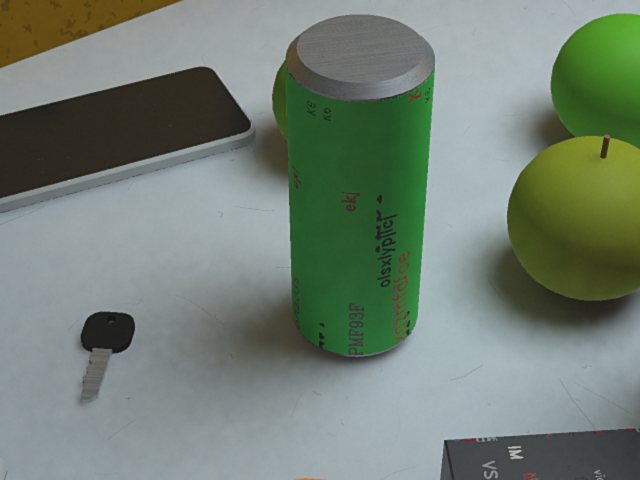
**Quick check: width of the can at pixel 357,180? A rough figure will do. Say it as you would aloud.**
fifty-one millimetres

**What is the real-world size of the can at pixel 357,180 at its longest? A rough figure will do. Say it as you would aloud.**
one hundred thirty-eight millimetres

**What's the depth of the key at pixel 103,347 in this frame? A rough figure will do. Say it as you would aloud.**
four hundred ninety millimetres

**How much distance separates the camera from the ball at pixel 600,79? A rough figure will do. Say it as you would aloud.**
five hundred fifty-one millimetres

